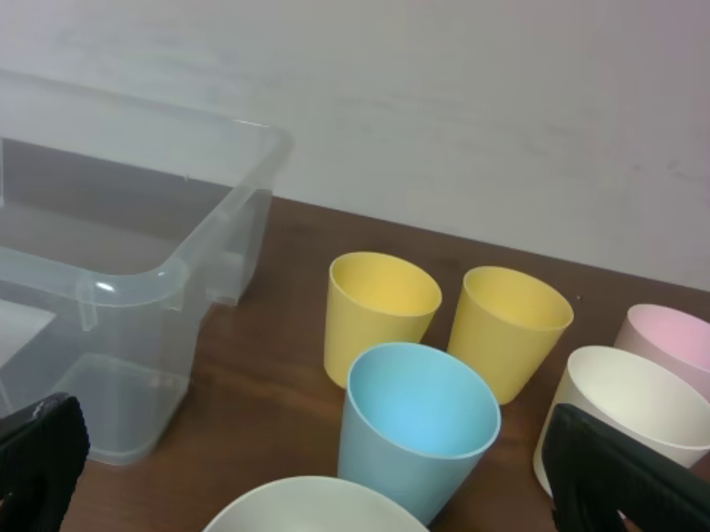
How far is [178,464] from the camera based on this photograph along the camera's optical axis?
0.868 ft

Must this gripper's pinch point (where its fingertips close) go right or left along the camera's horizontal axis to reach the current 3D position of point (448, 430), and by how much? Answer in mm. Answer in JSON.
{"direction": "right", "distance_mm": 60}

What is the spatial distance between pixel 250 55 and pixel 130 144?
192 mm

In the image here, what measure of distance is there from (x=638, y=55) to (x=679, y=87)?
0.191 ft

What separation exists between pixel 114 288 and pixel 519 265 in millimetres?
506

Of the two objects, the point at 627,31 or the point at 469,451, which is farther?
the point at 627,31

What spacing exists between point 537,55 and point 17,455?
0.568 meters

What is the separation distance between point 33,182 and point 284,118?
0.276 m

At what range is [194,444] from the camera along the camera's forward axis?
0.913 ft

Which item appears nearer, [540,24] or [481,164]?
[540,24]

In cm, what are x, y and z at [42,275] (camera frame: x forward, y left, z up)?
(17.7, 12.4, -0.4)

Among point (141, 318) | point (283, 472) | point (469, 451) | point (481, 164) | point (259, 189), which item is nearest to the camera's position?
point (141, 318)

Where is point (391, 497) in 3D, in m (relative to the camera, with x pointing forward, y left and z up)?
(0.231, -0.017, -0.110)

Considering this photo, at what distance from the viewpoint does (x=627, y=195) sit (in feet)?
1.931

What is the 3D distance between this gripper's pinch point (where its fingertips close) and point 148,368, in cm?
15.1

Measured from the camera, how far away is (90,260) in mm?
399

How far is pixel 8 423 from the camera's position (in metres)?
0.077

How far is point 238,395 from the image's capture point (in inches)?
12.57

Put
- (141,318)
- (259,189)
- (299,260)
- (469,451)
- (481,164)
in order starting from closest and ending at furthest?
(141,318), (469,451), (259,189), (299,260), (481,164)

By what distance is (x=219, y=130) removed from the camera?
15.32 inches

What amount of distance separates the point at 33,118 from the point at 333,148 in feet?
1.040

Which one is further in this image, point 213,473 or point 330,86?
point 330,86

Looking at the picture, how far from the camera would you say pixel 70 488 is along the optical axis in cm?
8.8

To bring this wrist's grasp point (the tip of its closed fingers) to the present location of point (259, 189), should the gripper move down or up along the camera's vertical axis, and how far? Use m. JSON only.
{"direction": "up", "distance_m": 0.084}

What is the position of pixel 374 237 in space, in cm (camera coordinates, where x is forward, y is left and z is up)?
(57.6, -2.2, 3.4)

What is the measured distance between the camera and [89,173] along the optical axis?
1.369ft

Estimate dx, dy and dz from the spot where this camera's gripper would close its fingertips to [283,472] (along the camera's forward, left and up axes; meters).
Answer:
(0.183, 0.033, -0.086)
